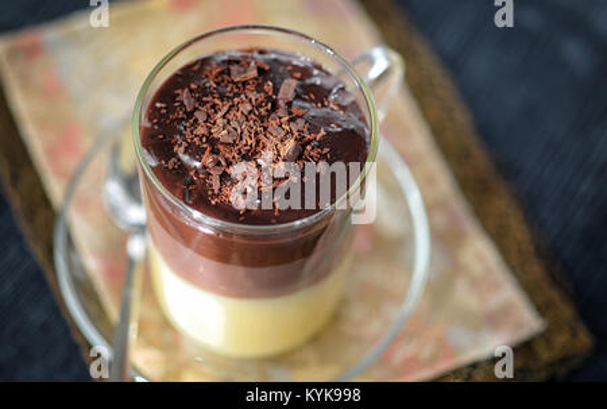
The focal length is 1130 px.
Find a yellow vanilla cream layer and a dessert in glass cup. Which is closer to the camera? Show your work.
Yellow vanilla cream layer: pixel (246, 313), depth ≈ 39.5 cm
Dessert in glass cup: pixel (252, 185), depth ≈ 35.3 cm
Comparison: 35.3 < 39.5
Closer to the camera: dessert in glass cup
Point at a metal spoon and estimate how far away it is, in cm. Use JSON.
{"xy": [135, 226], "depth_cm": 44.4}
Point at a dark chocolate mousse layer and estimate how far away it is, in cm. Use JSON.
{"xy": [250, 128], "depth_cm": 36.4}
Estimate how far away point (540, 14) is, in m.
0.529
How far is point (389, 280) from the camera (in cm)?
44.9
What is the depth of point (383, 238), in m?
0.457
